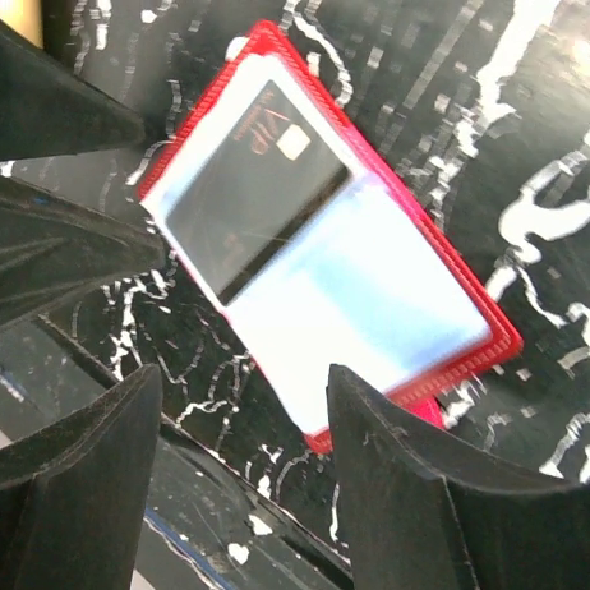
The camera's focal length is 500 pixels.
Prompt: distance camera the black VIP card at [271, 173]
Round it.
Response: ~0.20 m.

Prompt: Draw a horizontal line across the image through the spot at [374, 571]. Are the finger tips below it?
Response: No.

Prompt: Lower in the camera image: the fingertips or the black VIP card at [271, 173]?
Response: The fingertips.

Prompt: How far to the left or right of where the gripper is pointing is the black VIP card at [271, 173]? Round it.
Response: Right by 0.01 m.

